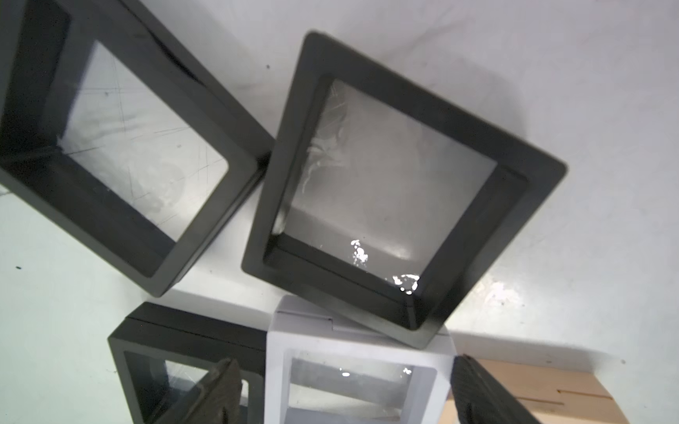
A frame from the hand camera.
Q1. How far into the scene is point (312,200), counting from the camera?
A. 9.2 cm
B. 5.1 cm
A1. A.

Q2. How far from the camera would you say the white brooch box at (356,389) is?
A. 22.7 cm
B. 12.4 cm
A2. B.

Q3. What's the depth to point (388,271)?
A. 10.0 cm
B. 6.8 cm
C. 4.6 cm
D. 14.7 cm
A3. A.

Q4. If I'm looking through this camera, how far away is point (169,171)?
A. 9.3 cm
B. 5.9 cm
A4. A.

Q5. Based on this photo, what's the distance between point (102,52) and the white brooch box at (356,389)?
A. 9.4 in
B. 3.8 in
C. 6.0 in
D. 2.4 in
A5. C.

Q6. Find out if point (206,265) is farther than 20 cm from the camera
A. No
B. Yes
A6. A.

